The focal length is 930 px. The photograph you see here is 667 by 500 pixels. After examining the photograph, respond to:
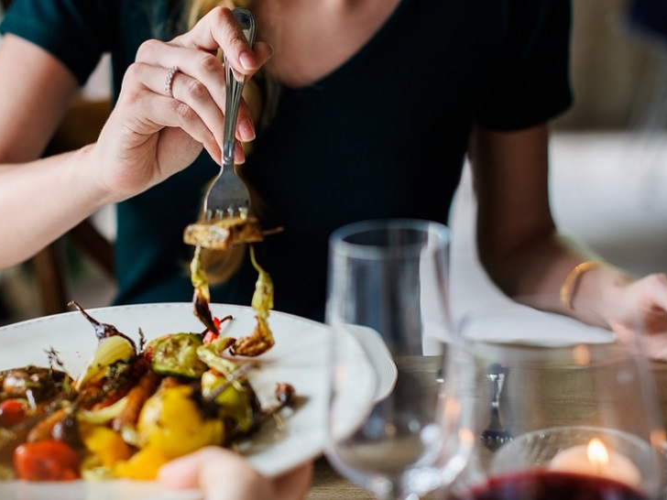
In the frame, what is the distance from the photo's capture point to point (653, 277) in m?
0.91

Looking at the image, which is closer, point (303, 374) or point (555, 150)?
point (303, 374)

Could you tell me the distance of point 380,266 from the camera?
18.3 inches

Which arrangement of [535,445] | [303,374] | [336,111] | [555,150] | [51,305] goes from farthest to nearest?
[555,150] → [51,305] → [336,111] → [303,374] → [535,445]

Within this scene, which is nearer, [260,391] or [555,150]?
[260,391]

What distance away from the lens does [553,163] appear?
4.49 metres

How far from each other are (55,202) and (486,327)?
575mm

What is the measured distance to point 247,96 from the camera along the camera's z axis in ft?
3.74

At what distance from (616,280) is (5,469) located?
0.68 m

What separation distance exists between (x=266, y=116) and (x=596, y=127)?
13.5 ft

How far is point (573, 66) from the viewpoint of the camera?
16.0 feet

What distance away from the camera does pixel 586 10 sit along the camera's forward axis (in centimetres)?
476

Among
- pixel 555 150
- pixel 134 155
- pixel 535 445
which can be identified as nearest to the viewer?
pixel 535 445

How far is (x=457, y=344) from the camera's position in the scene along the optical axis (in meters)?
0.48

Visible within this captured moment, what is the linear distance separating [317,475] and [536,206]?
707mm

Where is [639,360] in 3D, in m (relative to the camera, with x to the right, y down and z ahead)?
(0.15, 0.05, 0.46)

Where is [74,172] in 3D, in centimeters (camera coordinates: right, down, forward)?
(-26, -8, 93)

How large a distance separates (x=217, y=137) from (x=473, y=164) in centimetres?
67

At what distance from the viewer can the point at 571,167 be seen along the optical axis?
175 inches

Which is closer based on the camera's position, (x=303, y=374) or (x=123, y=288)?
(x=303, y=374)

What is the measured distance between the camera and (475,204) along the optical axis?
4.55 ft

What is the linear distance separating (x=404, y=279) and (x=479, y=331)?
0.26 feet

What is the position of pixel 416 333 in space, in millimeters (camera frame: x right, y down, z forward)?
(43, 43, 482)
